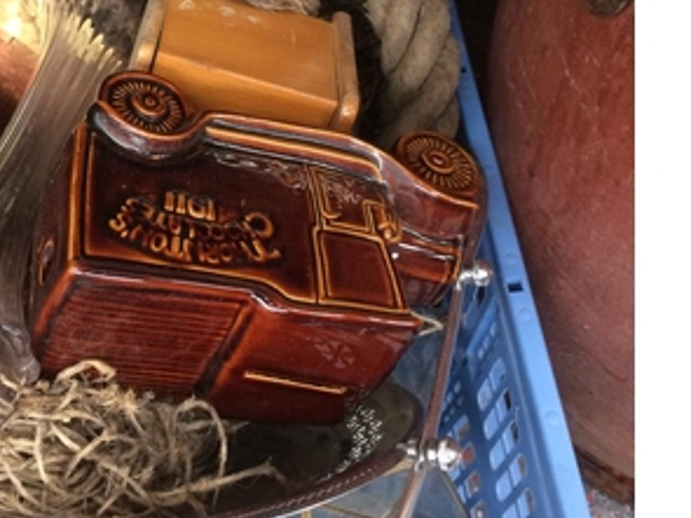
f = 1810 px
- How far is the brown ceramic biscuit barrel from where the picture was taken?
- 90.9cm
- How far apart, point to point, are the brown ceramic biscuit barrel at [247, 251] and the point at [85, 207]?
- 8.4cm
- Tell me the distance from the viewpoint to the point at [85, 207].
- 90.0cm
